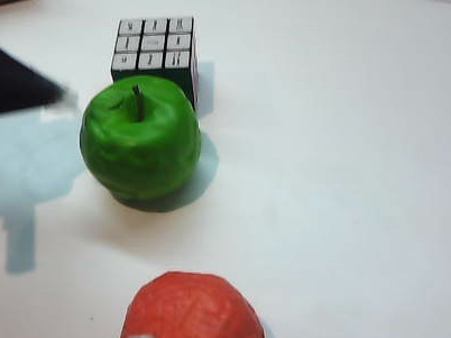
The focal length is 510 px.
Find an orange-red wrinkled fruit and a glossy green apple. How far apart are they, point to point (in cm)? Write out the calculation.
Orange-red wrinkled fruit: pixel (205, 329), depth ≈ 23.0 cm
Glossy green apple: pixel (138, 130), depth ≈ 30.8 cm
Difference in the image plane ≈ 10.1 cm
Depth difference = 30.8 - 23.0 = 7.8 cm
Straight-line distance = √(difference in the image plane² + depth difference²) = √(10.1² + 7.8²) = 12.8 cm
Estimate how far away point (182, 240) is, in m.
0.336
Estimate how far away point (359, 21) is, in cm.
44.4
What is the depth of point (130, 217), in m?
0.351
